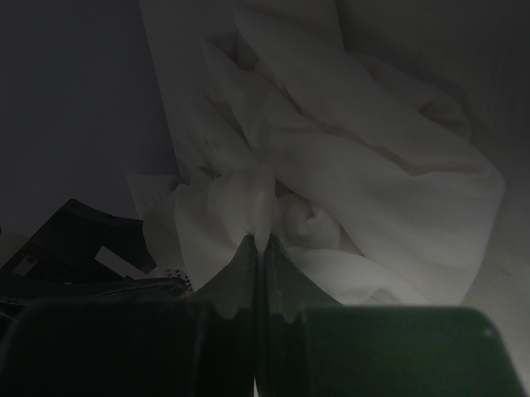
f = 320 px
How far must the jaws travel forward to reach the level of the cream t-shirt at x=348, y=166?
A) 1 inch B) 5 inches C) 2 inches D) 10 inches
A
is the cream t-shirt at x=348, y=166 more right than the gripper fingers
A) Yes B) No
A
